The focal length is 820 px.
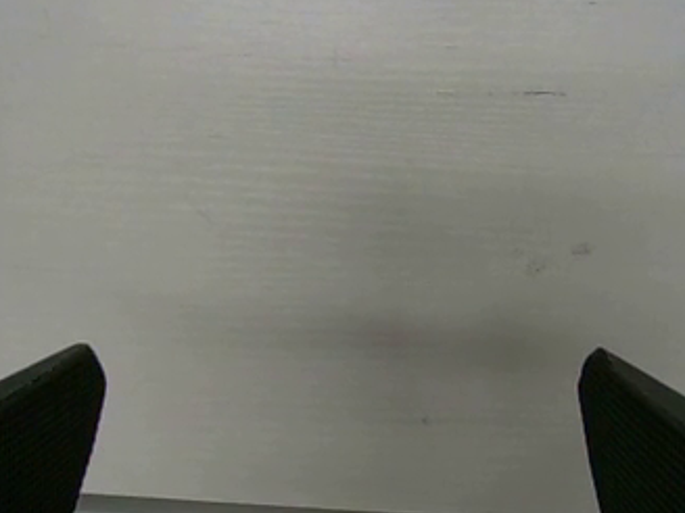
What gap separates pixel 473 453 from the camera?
0.950 feet

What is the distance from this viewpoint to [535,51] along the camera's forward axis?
0.241 meters

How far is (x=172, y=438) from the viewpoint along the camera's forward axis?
0.996 feet

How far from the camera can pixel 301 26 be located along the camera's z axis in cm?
24.7

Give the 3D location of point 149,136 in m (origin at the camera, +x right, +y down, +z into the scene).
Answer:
(-0.062, -0.038, 0.265)

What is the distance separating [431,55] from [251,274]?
0.093 metres

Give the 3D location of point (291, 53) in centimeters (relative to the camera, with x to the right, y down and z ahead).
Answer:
(-1.5, -6.2, 25.0)

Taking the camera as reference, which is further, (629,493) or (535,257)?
(535,257)

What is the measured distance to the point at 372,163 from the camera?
25.8cm

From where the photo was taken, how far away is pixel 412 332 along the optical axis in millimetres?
277

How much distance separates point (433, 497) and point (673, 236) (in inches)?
4.99

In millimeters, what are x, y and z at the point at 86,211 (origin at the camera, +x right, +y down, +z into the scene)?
(-85, -15, 277)

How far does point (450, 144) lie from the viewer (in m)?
0.253

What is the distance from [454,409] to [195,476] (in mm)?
102

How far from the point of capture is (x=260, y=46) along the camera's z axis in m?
0.251

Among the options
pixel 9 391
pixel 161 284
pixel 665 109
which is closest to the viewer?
pixel 9 391

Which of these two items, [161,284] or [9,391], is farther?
[161,284]

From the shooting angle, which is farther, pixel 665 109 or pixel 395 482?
pixel 395 482

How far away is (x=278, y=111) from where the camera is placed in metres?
0.257

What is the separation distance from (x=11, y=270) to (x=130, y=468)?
0.086 m

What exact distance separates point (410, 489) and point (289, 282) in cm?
9.1

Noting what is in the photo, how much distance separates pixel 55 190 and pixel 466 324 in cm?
14.4

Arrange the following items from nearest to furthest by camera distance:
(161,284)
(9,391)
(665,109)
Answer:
(9,391) < (665,109) < (161,284)
